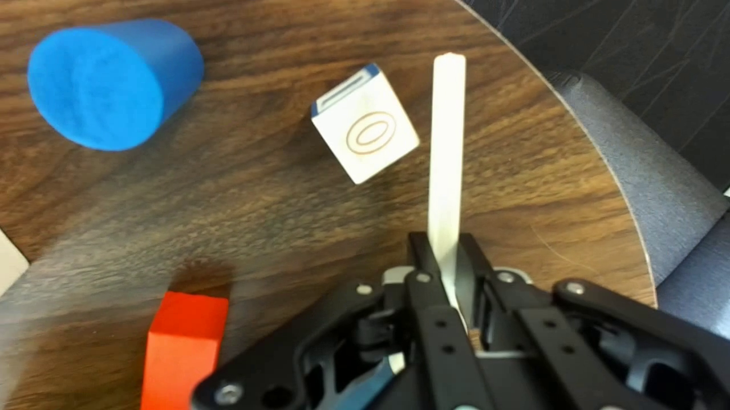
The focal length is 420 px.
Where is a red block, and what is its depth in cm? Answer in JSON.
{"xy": [185, 353], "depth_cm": 18.0}
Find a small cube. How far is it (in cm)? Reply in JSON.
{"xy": [368, 128], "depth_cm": 15.1}
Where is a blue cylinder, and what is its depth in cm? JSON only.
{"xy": [102, 85], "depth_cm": 10.3}
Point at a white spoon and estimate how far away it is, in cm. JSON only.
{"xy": [446, 142], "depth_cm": 15.2}
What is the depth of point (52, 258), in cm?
18.4
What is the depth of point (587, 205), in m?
0.22
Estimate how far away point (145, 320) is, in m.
0.21
